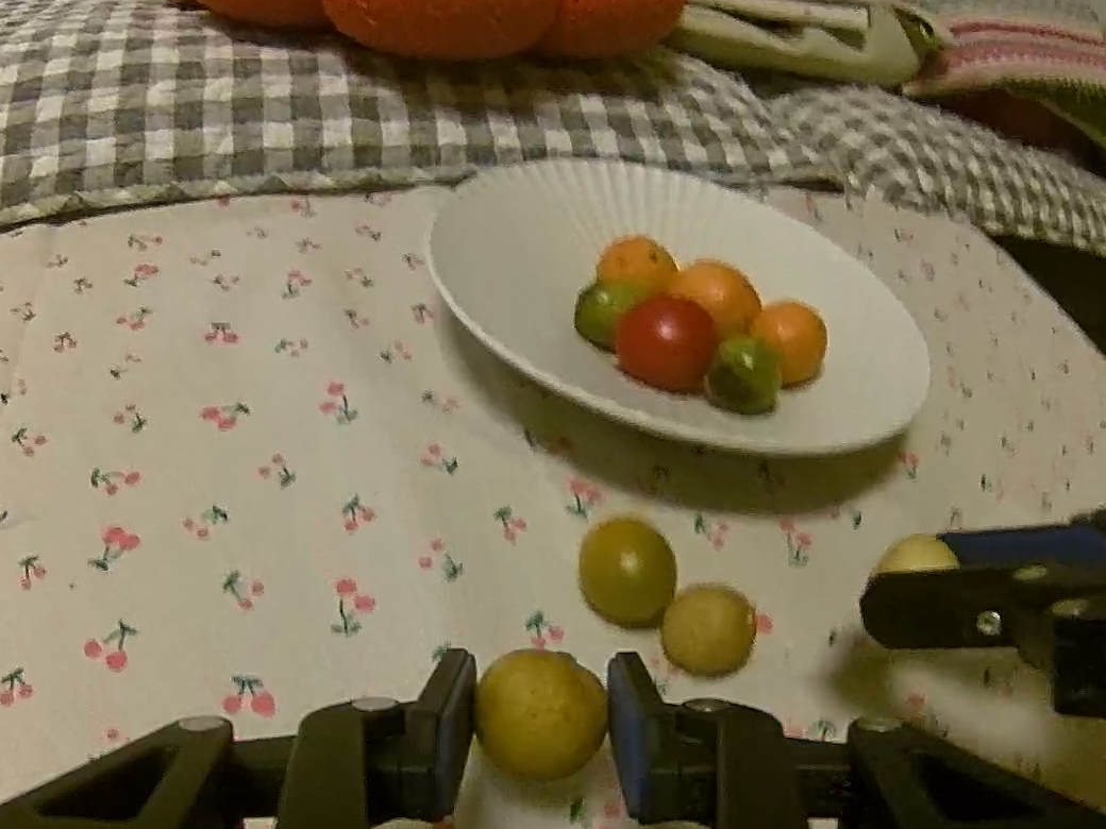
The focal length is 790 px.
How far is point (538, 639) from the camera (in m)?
0.222
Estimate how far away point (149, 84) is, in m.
0.336
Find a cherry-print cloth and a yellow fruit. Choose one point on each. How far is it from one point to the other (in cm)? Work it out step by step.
Cherry-print cloth: pixel (129, 457), depth: about 23.9 cm
Yellow fruit: pixel (541, 716), depth: about 14.2 cm
Offset across the image: about 14.8 cm
Depth offset = 23.9 - 14.2 = 9.7 cm
Total distance = sqrt(offset across the image^2 + depth offset^2) = sqrt(14.8^2 + 9.7^2) = 17.7 cm
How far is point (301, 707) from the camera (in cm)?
19.3
